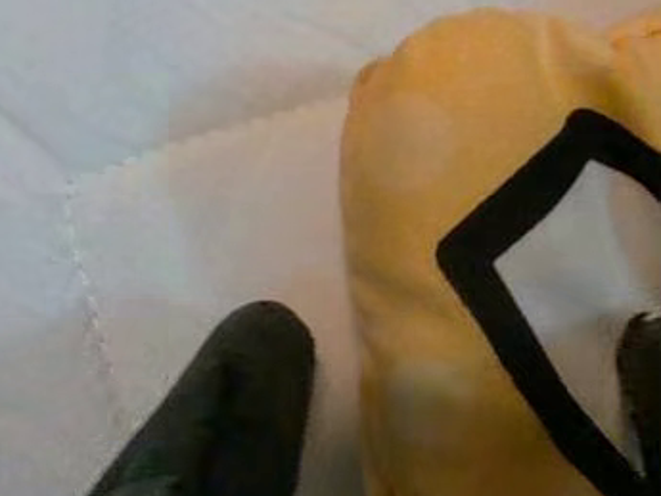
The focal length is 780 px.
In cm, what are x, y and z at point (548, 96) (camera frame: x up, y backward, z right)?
(2.0, -9.9, 2.8)

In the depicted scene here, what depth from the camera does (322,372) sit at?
4.27 inches

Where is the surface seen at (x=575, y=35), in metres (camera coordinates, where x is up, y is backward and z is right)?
(0.029, -0.105, 0.034)

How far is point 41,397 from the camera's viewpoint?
0.106 meters

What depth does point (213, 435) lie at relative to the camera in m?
0.077

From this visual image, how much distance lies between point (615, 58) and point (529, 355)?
41 millimetres

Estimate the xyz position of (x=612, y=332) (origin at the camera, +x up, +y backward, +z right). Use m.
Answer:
(-0.011, -0.094, 0.035)

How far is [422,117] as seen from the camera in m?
0.100

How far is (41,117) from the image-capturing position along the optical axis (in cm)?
11.3

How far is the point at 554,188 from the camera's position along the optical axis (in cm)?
9.6

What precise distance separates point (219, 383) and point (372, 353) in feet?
0.071

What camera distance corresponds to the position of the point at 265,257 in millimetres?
112

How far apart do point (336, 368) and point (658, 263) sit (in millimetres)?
45

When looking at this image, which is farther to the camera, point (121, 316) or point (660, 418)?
point (121, 316)

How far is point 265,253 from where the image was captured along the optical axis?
0.112 meters

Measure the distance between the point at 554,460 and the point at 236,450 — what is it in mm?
40

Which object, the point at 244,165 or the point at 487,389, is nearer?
the point at 487,389

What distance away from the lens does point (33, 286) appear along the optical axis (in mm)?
108

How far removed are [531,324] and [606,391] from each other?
0.013 metres

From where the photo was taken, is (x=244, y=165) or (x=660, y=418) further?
(x=244, y=165)
